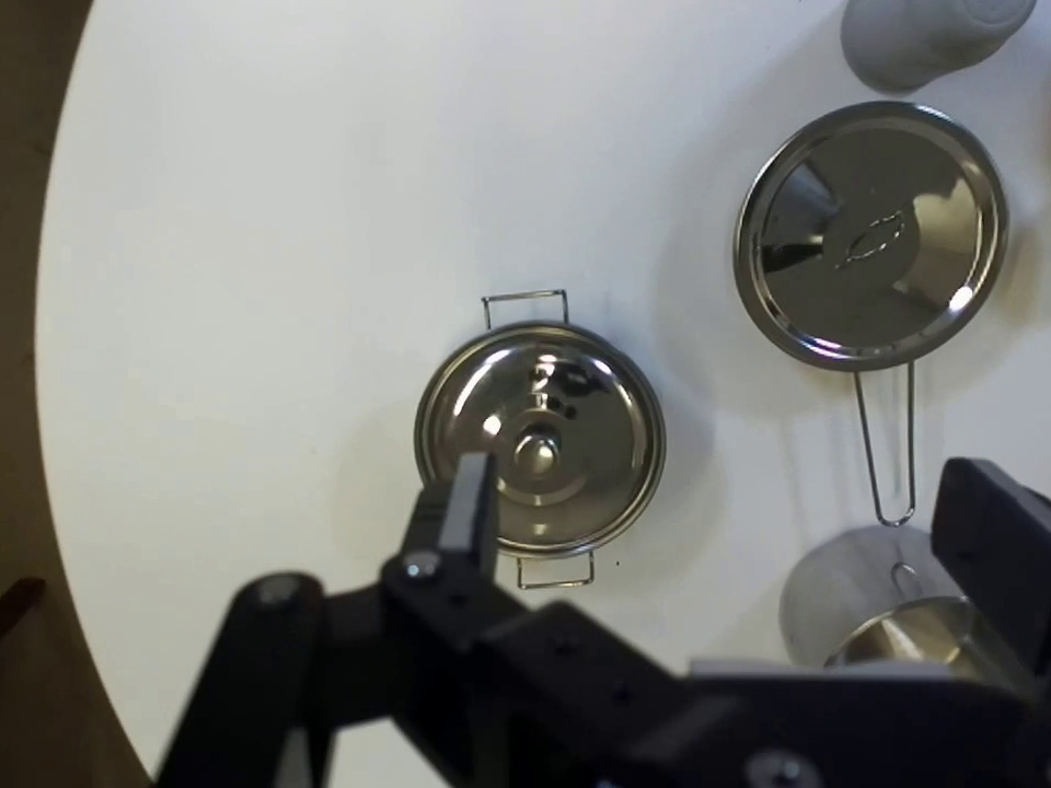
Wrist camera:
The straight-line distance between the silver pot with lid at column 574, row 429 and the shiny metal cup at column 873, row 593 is 13.5 centimeters.
